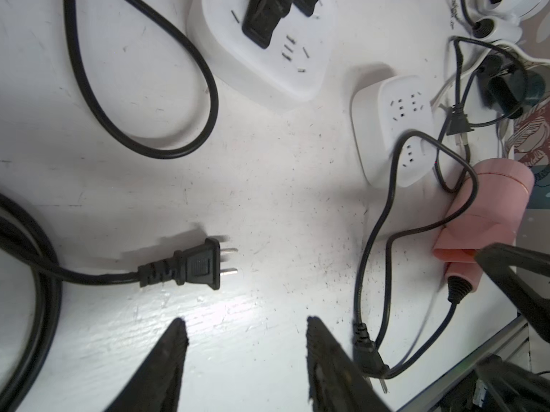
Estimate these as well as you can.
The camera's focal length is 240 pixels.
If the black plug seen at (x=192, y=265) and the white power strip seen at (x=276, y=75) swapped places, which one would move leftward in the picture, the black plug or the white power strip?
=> The white power strip.
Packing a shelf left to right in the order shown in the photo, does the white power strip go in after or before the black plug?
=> After.
